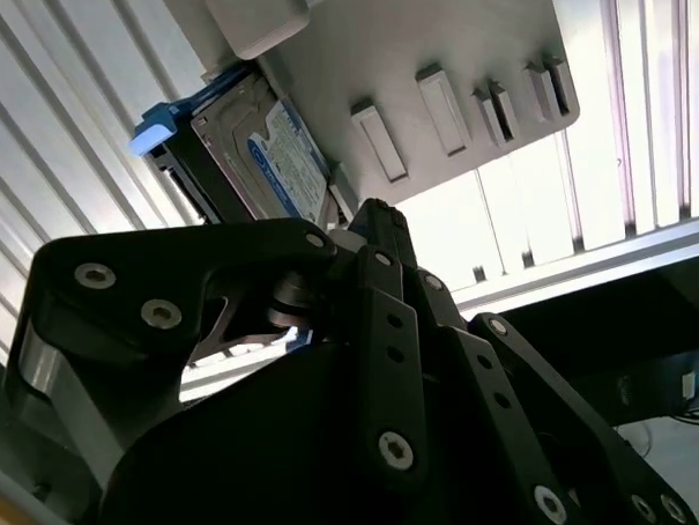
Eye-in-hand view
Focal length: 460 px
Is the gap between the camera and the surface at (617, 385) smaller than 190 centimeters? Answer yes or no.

yes

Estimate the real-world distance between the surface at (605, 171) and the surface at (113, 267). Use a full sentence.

Taking depth into account, the surface at (605, 171) and the surface at (113, 267) are 34.2 centimeters apart.

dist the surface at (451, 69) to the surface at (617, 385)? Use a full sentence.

The segment joining the surface at (451, 69) and the surface at (617, 385) has a length of 103.4 centimeters.

